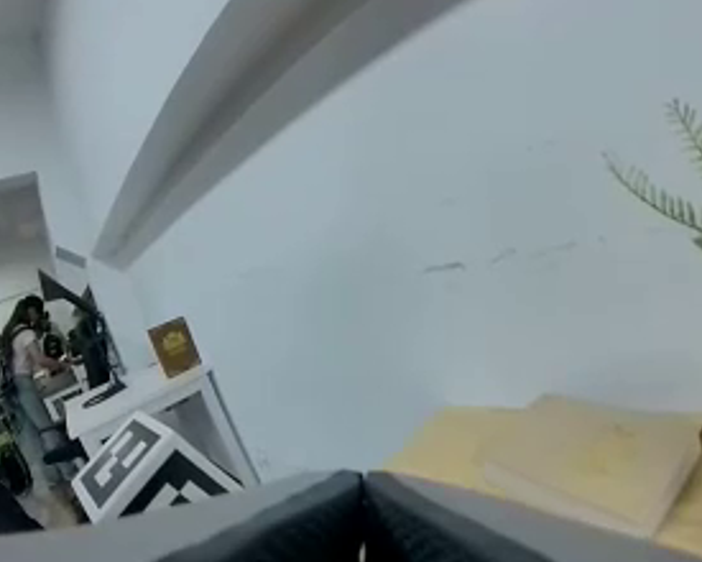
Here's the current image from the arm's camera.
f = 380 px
Prompt: Could you estimate how far the point at column 253, row 341 is from the camera?
Response: 119.5 cm

Prompt: Tell me the distance between the point at column 345, row 88 and the point at column 11, row 256.
Response: 559.3 cm

Prompt: Can you tell me which is farther away, the point at column 123, row 88 or the point at column 128, row 397?
Response: the point at column 128, row 397

Prompt: Find the depth of the point at column 11, row 256.
Response: 409.8 cm

Prompt: What's the range from the camera to the point at column 98, row 297?
Response: 232.6 cm

Prompt: How far away from the viewer does the point at column 345, row 88 sit?
Response: 63.3 cm

